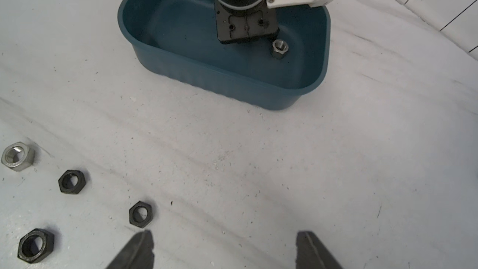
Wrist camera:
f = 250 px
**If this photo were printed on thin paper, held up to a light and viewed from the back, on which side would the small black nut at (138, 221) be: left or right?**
right

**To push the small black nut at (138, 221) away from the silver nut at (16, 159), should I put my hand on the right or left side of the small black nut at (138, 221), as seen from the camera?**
left

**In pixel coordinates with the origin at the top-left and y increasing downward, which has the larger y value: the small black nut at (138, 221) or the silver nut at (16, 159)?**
the small black nut

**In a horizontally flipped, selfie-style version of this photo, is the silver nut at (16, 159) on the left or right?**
right

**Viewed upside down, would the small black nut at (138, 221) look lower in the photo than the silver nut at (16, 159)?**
no

